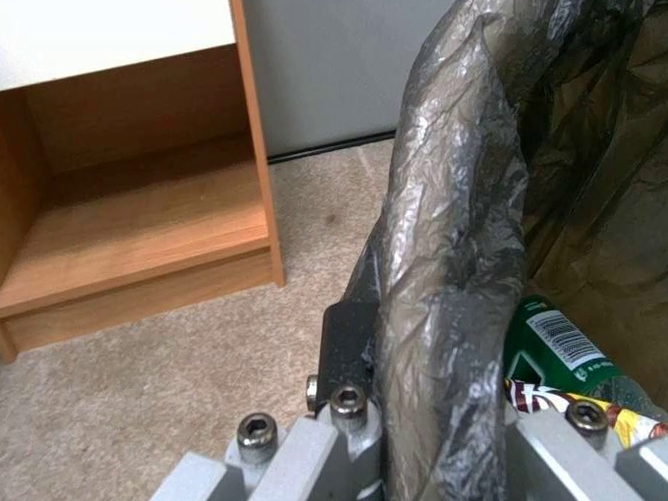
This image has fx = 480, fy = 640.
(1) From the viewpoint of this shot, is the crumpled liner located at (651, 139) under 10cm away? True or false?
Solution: False
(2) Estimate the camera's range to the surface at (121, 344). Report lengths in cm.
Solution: 64.9
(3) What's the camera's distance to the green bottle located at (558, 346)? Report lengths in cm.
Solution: 17.0
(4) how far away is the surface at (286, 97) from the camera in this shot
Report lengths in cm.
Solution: 88.1
